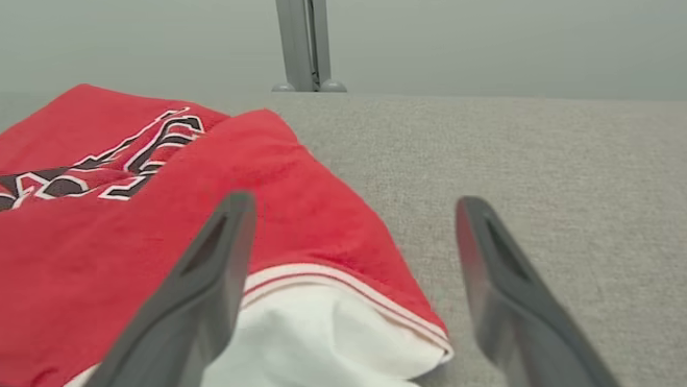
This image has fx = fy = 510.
depth margin the spot at column 530, row 184 over the spot at column 526, row 335: 20.7 cm
depth margin the spot at column 554, row 267 over the spot at column 374, row 320: 5.3 cm
depth margin the spot at column 426, row 136 over the spot at column 464, row 176: 4.5 cm
line length the spot at column 464, row 176 to the spot at column 351, row 345: 15.3 cm
the spot at column 351, row 345 camera range: 16.8 cm
estimated 3D distance, the spot at column 426, row 136 to the spot at column 374, row 320: 18.8 cm
